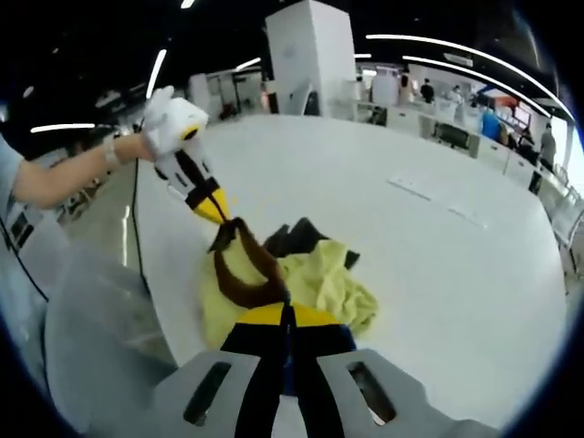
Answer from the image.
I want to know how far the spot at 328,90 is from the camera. Approximately 240.7 centimeters.
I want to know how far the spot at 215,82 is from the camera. Approximately 577.5 centimeters.
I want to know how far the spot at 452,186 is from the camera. Approximately 41.0 centimeters.
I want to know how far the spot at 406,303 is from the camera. Approximately 21.0 centimeters.
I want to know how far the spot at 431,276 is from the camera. Approximately 23.0 centimeters.
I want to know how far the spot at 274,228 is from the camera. Approximately 36.3 centimeters.
